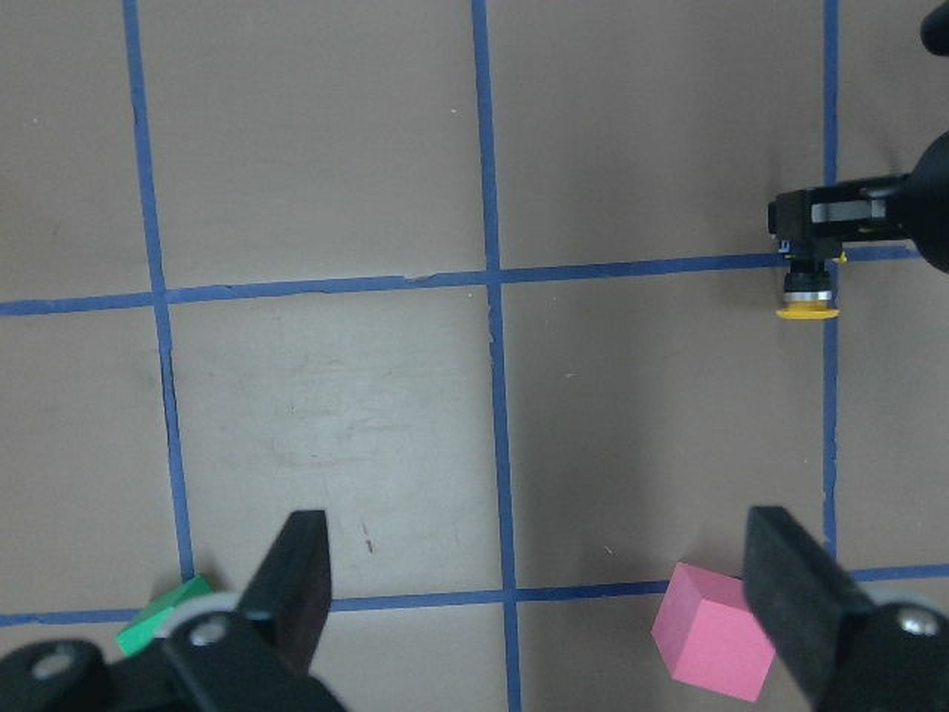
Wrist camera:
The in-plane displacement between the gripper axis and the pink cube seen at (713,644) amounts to 132 mm to the right and 210 mm down.
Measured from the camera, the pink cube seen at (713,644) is 456 mm away.
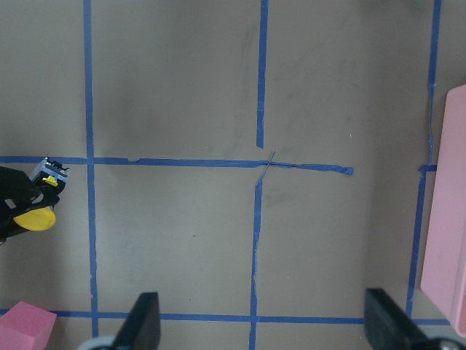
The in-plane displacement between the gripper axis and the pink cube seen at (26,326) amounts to 301 mm to the left and 179 mm down.
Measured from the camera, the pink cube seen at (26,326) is 462 mm away.
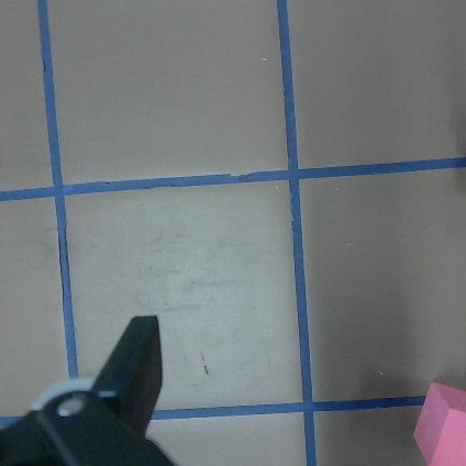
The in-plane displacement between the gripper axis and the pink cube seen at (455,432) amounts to 141 mm to the right and 225 mm down.
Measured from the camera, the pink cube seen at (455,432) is 457 mm away.
